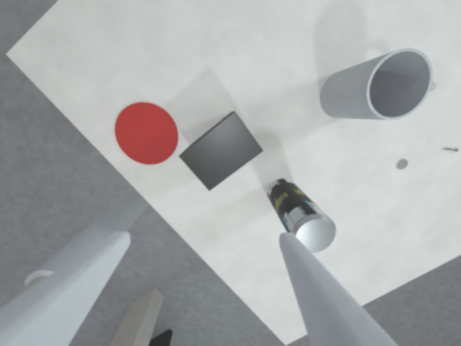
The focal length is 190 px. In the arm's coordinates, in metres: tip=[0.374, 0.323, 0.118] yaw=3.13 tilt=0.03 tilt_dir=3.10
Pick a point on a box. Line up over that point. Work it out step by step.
Box: pixel (221, 151)
Where the gripper would land: (215, 161)
Gap right in the image ~ 0.007 m
Gap up in the image ~ 0.013 m
Image right, in the arm's axes = (cos(yaw), sin(yaw)) = (cos(3.13), sin(3.13)) = (-1.000, 0.012)
Image up, in the arm's axes = (-sin(yaw), cos(yaw)) = (-0.012, -1.000)
Move = gap right * image right + gap up * image up = 0.007 * (-1.000, 0.012) + 0.013 * (-0.012, -1.000) = (-0.007, -0.013) m
Goal = tip + move = (0.374, 0.323) + (-0.007, -0.013) = (0.367, 0.310) m
Length of the move = sqrt((-0.007)**2 + (-0.013)**2) = 0.015 m
Lined up to begin with (within 0.02 m)? 0.015 < 0.02, so yes
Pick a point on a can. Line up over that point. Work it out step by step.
Can: pixel (301, 215)
Where the gripper would land: (215, 161)
Gap right in the image ~ 0.100 m
Gap up in the image ~ -0.055 m
Image right, in the arm's axes = (cos(yaw), sin(yaw)) = (cos(3.13), sin(3.13)) = (-1.000, 0.012)
Image up, in the arm's axes = (-sin(yaw), cos(yaw)) = (-0.012, -1.000)
Move = gap right * image right + gap up * image up = 0.100 * (-1.000, 0.012) + (-0.055) * (-0.012, -1.000) = (-0.099, 0.056) m
Goal = tip + move = (0.374, 0.323) + (-0.099, 0.056) = (0.275, 0.379) m
Length of the move = sqrt((-0.099)**2 + 0.056**2) = 0.114 m
Lined up to begin with (within 0.02 m)? 0.114 >= 0.02, so no
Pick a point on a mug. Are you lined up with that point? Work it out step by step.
Mug: pixel (387, 88)
Where the gripper would land: (215, 161)
Gap right in the image ~ 0.229 m
Gap up in the image ~ 0.094 m
Image right, in the arm's axes = (cos(yaw), sin(yaw)) = (cos(3.13), sin(3.13)) = (-1.000, 0.012)
Image up, in the arm's axes = (-sin(yaw), cos(yaw)) = (-0.012, -1.000)
Move = gap right * image right + gap up * image up = 0.229 * (-1.000, 0.012) + 0.094 * (-0.012, -1.000) = (-0.230, -0.091) m
Goal = tip + move = (0.374, 0.323) + (-0.230, -0.091) = (0.144, 0.232) m
Length of the move = sqrt((-0.230)**2 + (-0.091)**2) = 0.247 m
Lined up (within 0.02 m)? 0.247 >= 0.02, so no
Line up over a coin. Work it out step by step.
Coin: pixel (402, 163)
Where the gripper would land: (215, 161)
Gap right in the image ~ 0.327 m
Gap up in the image ~ -0.023 m
Image right, in the arm's axes = (cos(yaw), sin(yaw)) = (cos(3.13), sin(3.13)) = (-1.000, 0.012)
Image up, in the arm's axes = (-sin(yaw), cos(yaw)) = (-0.012, -1.000)
Move = gap right * image right + gap up * image up = 0.327 * (-1.000, 0.012) + (-0.023) * (-0.012, -1.000) = (-0.327, 0.027) m
Goal = tip + move = (0.374, 0.323) + (-0.327, 0.027) = (0.047, 0.350) m
Length of the move = sqrt((-0.327)**2 + 0.027**2) = 0.328 m
Lined up to begin with (within 0.02 m)? 0.328 >= 0.02, so no
